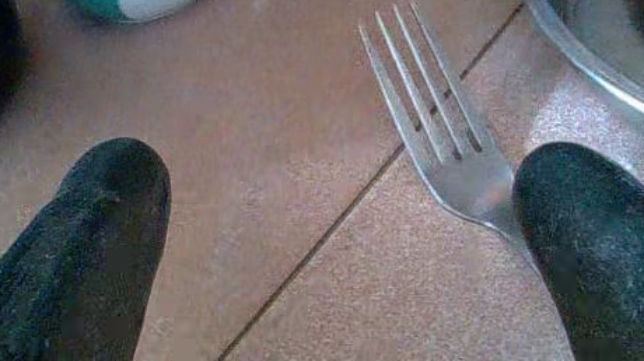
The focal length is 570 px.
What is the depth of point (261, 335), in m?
0.135
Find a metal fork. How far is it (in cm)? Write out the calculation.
Pixel: (465, 171)
Endpoints: (414, 165), (486, 124)
Size in pixels = √((486 − 414)² + (165 − 124)²) = 83 px
True size ≈ 2.4 cm
Distance from the camera = focal length × true size ÷ size in pixels = 570 × 2.4 ÷ 83 = 16.5 cm
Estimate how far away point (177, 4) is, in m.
0.220
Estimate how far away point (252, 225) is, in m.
0.155
